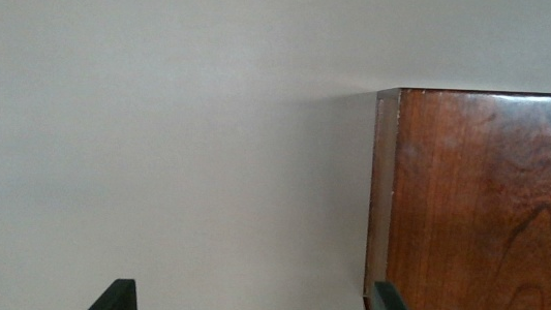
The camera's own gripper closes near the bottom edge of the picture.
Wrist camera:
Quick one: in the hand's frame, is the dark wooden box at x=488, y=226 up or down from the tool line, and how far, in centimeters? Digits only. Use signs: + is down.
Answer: 4.2
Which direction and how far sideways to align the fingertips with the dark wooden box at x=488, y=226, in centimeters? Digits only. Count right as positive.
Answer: 23.4
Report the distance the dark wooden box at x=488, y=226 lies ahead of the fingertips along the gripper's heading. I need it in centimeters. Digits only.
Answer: 26.0
